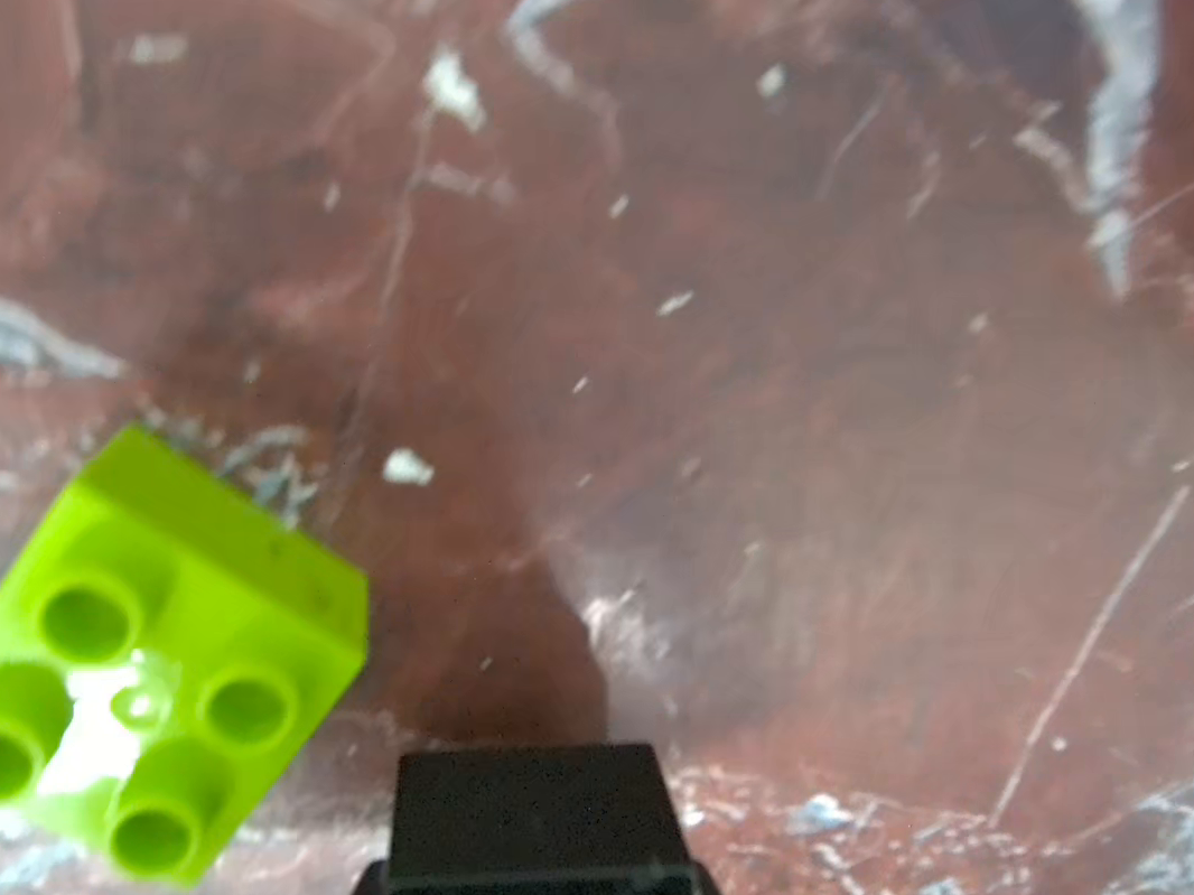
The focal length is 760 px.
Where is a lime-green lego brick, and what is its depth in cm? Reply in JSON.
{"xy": [156, 662], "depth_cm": 7.2}
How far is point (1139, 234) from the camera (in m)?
0.103
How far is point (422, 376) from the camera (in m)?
0.090
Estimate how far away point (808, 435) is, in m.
0.102
